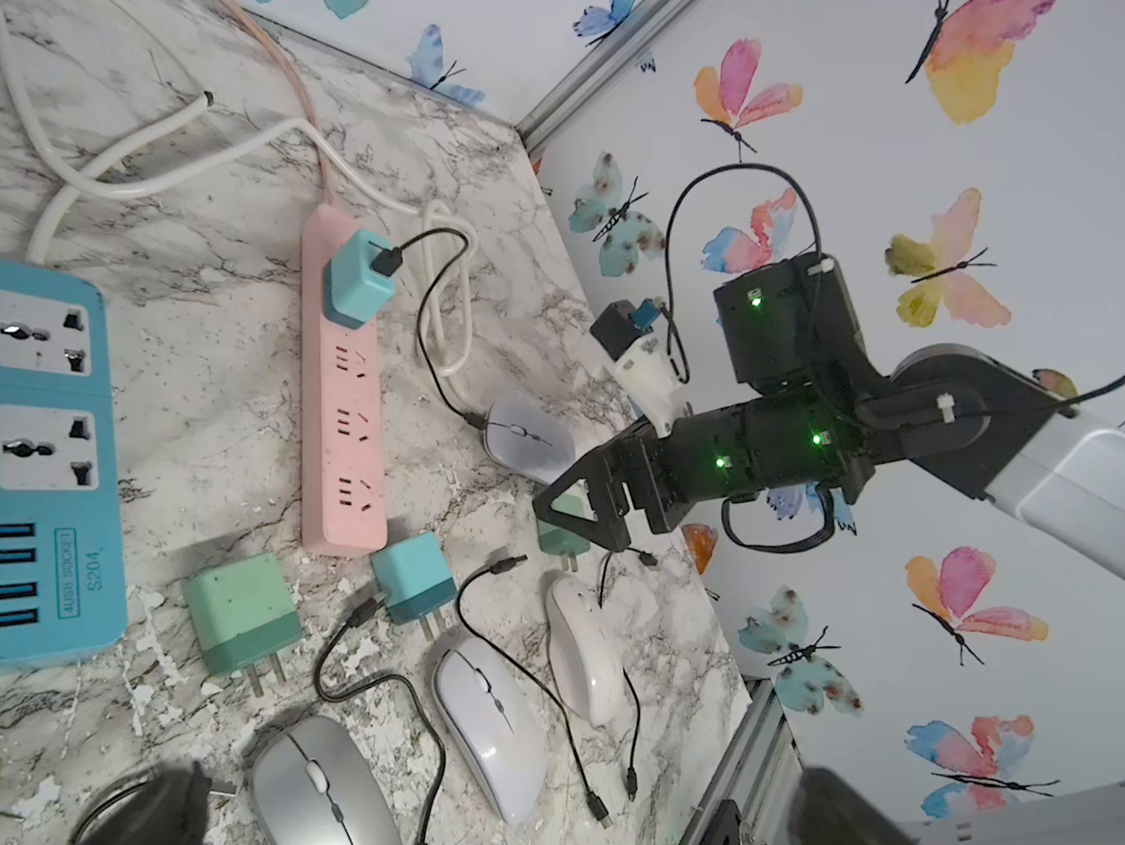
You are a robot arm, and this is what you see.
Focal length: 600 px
The real width of the teal charger is roughly 2 inches.
Looking at the blue power strip at (37, 388) and the pink power strip at (344, 424), what sits nearer the lens is the blue power strip.
Taking depth into account, the teal charger at (357, 288) and the pink power strip at (344, 424) are 3 inches apart.
In camera coordinates, the teal charger has a depth of 14 inches.
